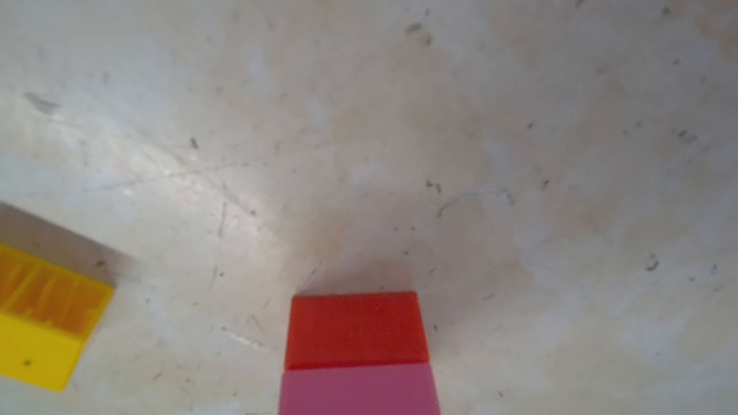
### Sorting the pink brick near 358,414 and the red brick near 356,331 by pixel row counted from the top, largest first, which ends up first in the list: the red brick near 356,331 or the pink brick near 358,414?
the pink brick

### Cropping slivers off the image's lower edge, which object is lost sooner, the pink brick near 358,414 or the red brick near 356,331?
the pink brick

